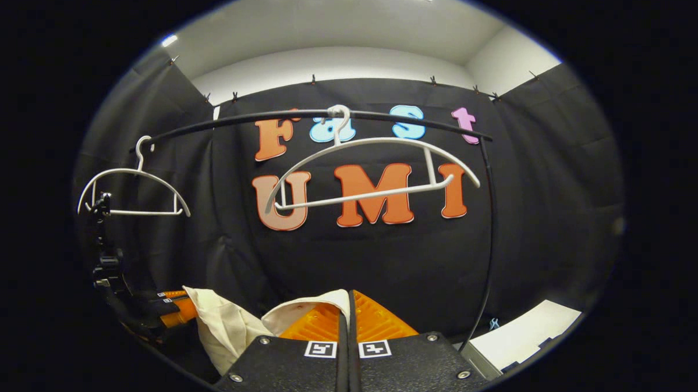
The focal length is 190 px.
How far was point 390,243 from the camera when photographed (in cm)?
77.3

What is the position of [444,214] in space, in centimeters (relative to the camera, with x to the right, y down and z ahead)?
(46.0, 9.5, 80.9)

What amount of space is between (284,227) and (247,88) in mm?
1237

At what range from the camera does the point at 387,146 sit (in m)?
0.912

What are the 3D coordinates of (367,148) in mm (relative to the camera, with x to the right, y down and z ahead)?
(95, -277, 914)

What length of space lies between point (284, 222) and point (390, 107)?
0.913 m

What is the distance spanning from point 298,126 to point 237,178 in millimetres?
469

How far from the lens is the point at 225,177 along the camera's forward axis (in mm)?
827

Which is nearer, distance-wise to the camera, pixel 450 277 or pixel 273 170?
pixel 450 277

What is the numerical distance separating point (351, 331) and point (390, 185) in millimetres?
820

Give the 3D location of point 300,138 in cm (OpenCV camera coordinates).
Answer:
(-25.7, -35.6, 93.6)

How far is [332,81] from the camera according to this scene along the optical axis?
994mm

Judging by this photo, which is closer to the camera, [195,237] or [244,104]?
[195,237]

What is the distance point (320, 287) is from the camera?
2.522 feet

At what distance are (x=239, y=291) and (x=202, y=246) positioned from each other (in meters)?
0.325

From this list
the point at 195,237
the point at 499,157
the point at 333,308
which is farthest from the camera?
the point at 499,157

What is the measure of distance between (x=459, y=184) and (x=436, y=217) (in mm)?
265

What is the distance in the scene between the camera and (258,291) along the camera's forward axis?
2.512ft

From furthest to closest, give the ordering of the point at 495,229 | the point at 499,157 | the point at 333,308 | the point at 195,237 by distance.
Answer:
the point at 499,157 → the point at 195,237 → the point at 495,229 → the point at 333,308

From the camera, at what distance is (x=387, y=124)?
94.5 centimetres

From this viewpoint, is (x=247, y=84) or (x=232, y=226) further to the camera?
(x=247, y=84)

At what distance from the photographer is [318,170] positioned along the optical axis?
2.944 feet

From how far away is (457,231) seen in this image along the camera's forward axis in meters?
0.766
